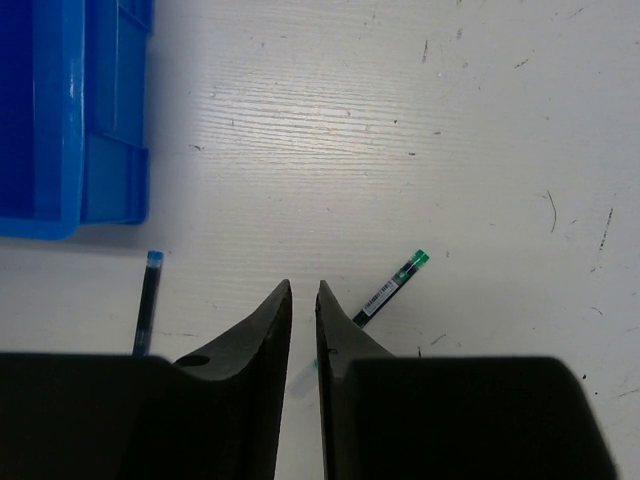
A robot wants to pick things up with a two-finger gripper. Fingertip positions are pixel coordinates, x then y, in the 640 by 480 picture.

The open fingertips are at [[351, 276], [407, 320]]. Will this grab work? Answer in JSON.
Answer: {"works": true}

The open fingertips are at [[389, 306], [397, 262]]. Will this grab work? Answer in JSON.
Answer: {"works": false, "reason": "slips"}

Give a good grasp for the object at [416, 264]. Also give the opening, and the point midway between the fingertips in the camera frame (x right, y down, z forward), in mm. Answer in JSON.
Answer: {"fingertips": [[377, 269], [409, 299]], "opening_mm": 32, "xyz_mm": [52, 27, 277]}

